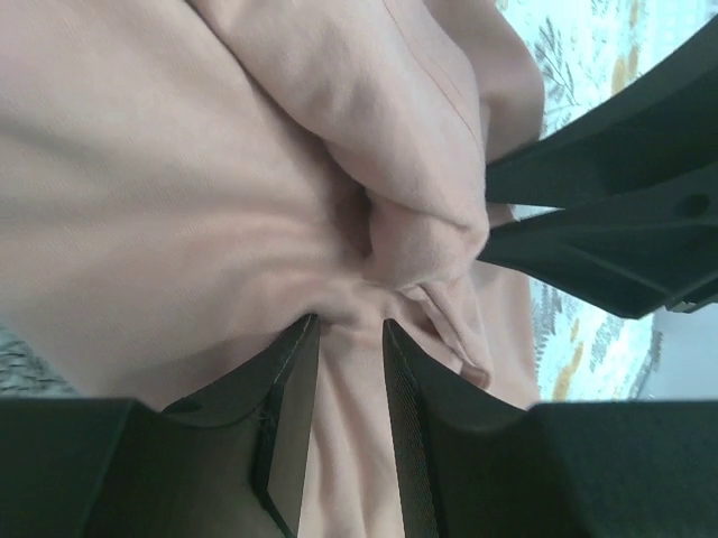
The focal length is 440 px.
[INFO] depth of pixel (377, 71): 111 mm.
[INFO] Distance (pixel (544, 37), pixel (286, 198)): 207 mm.
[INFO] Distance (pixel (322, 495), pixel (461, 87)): 155 mm.
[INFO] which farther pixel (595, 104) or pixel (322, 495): Pixel (595, 104).
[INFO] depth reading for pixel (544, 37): 246 mm.
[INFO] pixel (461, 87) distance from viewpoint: 140 mm.
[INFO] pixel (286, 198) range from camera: 128 mm.
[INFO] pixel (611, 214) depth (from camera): 151 mm.
